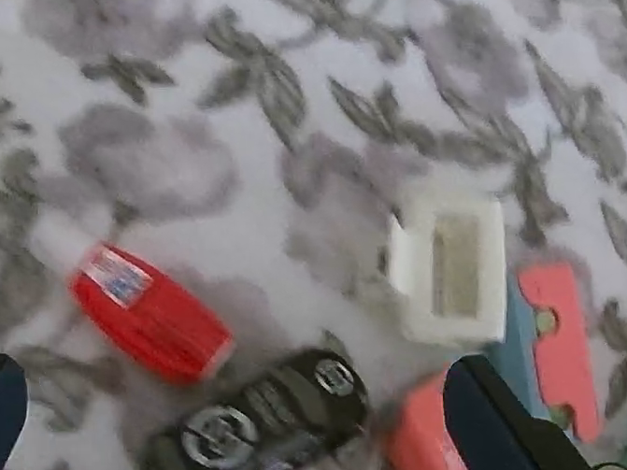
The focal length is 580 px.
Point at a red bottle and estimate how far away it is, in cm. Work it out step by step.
Position in the image: (150, 317)
Edges: (100, 328), (150, 265)
Apparent size = sqrt((150 - 100)^2 + (328 - 265)^2) = 80 px
True size ≈ 2.6 cm
Depth = focal length * true size / apparent size = 580 * 2.6 / 80 = 18.9 cm
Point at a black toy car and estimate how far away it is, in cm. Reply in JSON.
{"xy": [258, 434], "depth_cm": 15.2}
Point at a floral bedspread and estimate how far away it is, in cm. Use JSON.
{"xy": [48, 13], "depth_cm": 23.3}
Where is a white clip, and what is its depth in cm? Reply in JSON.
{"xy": [449, 279], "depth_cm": 18.5}
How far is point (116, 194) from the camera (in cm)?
20.6
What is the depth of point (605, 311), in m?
0.211
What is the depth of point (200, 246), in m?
0.203
